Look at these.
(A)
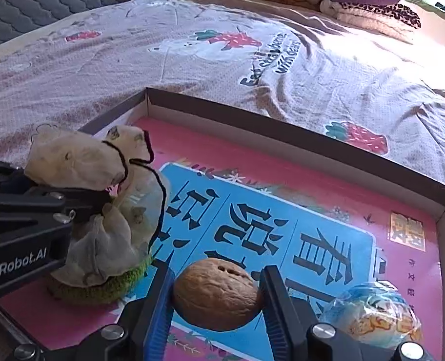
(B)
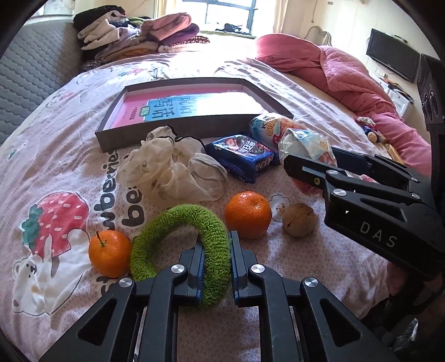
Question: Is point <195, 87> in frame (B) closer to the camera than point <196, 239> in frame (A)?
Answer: no

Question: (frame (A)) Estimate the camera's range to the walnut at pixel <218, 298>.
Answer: about 96 mm

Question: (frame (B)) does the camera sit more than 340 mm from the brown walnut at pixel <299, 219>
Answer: no

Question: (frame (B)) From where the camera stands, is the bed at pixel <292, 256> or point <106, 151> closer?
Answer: the bed at pixel <292, 256>

